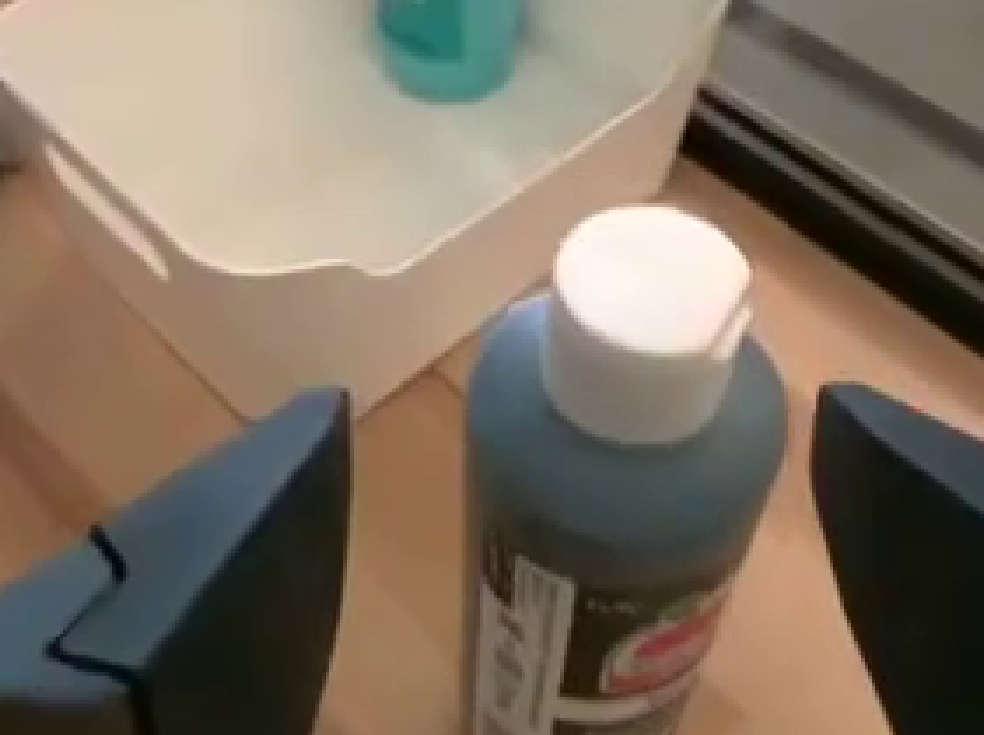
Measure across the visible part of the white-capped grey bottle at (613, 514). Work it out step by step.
True span ≈ 4.4 cm
Edges: (469, 512), (756, 516)
Span in pixels = √((756 − 469)² + (516 − 512)²) = 287 px
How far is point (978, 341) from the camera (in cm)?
35.1
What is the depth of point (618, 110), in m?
0.404
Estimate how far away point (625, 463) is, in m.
0.158
